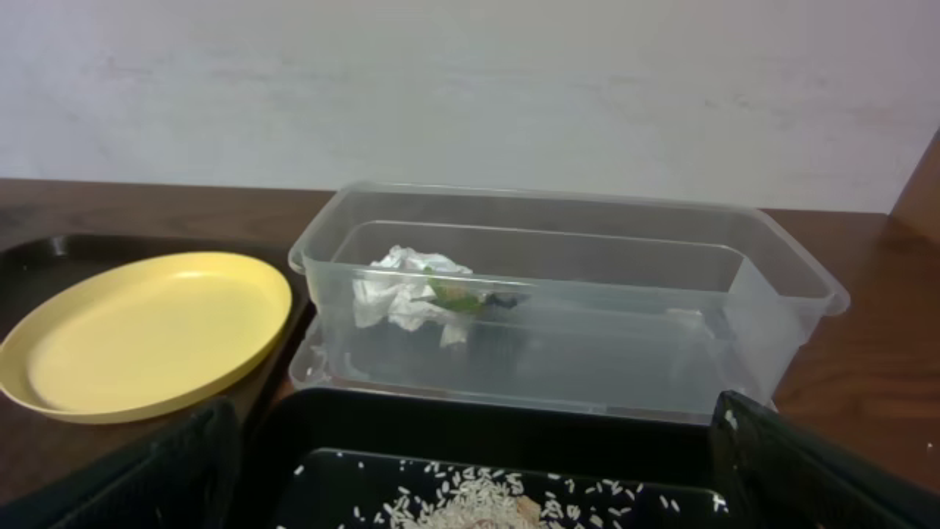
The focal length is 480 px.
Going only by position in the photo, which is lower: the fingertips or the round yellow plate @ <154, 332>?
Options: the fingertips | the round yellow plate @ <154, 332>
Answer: the fingertips
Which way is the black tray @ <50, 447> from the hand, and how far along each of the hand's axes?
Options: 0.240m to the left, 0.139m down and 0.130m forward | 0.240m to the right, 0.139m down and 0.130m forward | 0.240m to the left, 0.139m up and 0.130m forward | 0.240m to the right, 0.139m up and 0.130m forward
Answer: 0.240m to the left, 0.139m down and 0.130m forward
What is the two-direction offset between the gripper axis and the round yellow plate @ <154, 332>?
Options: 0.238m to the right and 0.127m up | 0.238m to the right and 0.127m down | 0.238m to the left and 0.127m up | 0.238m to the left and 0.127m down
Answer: 0.238m to the left and 0.127m down
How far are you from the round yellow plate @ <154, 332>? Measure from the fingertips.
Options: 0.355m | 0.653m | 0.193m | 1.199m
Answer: 0.355m
